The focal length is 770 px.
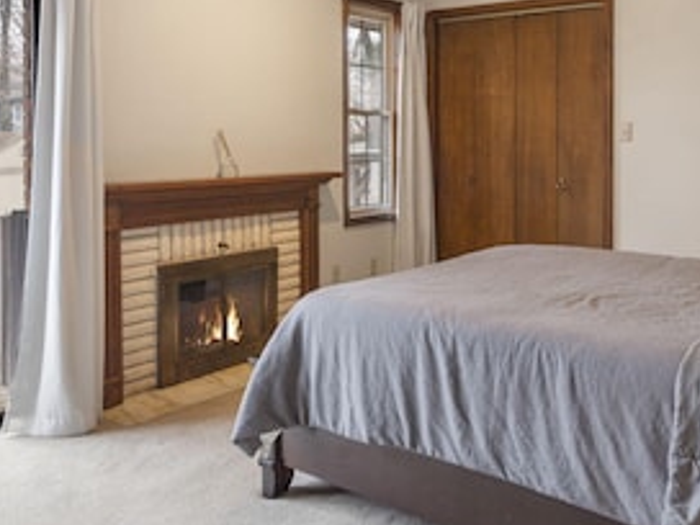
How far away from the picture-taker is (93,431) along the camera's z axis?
11.3 feet

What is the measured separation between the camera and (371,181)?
5.34 metres

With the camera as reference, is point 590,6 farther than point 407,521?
Yes

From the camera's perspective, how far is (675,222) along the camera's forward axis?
438 cm

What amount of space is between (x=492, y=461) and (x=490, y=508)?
0.50 feet

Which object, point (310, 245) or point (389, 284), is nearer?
point (389, 284)

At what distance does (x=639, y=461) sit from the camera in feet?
6.38

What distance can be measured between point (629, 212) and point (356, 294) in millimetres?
2545

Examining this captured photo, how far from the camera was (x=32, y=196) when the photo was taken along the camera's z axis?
329 centimetres

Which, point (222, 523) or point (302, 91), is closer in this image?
point (222, 523)

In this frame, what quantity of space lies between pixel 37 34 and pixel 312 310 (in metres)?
1.80

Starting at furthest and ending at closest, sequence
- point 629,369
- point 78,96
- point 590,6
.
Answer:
1. point 590,6
2. point 78,96
3. point 629,369

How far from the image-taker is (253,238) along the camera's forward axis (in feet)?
14.1

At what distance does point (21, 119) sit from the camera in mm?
3474

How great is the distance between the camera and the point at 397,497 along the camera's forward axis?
249 centimetres

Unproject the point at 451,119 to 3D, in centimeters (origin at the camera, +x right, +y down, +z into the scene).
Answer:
(71, -102, 530)

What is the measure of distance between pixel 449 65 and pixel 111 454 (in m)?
3.39

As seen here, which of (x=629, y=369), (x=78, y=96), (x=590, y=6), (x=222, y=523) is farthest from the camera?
(x=590, y=6)

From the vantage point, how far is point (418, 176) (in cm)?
527

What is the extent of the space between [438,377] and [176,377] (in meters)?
2.05

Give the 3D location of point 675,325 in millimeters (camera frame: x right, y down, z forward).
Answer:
(908, 165, 2186)

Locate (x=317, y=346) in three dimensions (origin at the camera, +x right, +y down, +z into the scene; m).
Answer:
(-0.11, 0.27, 2.62)

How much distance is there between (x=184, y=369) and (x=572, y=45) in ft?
9.79
